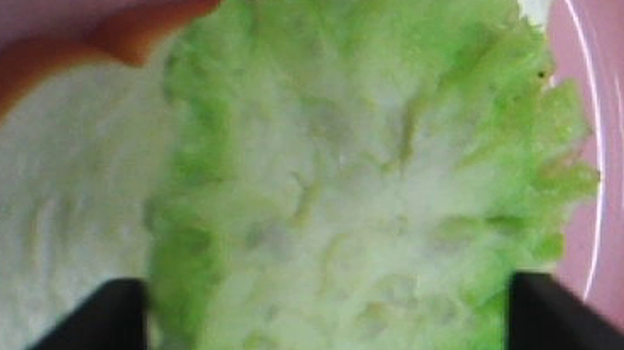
**Looking at this photo, which side of the bread @ 41,222 holds the lettuce @ 361,237, right or left?**
Right.

**If you subtract the horizontal image position of the lettuce @ 361,237 from that of the bread @ 41,222, measured from the left edge, is the result positive?**
No.

